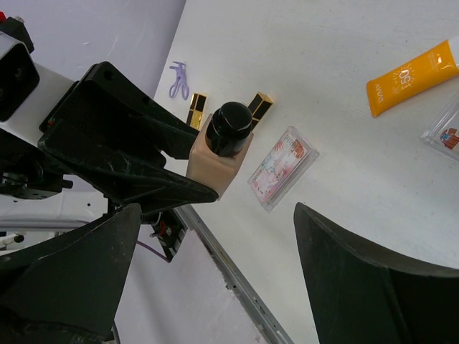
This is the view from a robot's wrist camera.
What is the direct line distance between the orange white-capped tube @ column 435, row 66 and the tan bottle @ column 220, row 147? Give it in inches. Round it. -> ~10 inches.
Width across the tan bottle, please. Give it in inches. Round it. -> ~1 inch.
How far off is the tan bottle from whoever took this picture? Give it in inches. Round it. -> ~6 inches.
Of the two, the black cap and the orange white-capped tube, which one is farther back? -> The orange white-capped tube.
Is the black cap more than 1.9 inches in width? -> No.
